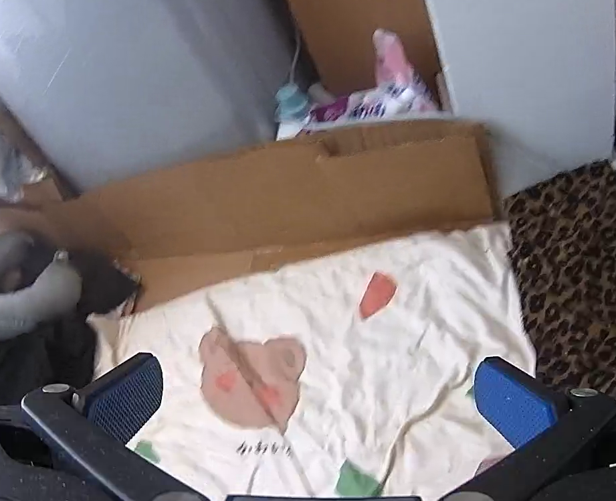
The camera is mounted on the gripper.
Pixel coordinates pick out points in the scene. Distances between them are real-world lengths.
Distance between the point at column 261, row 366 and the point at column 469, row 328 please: Roughly 0.321m
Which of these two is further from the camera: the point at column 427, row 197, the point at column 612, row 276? The point at column 427, row 197
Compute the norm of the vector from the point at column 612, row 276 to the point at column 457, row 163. Roughly 0.264m
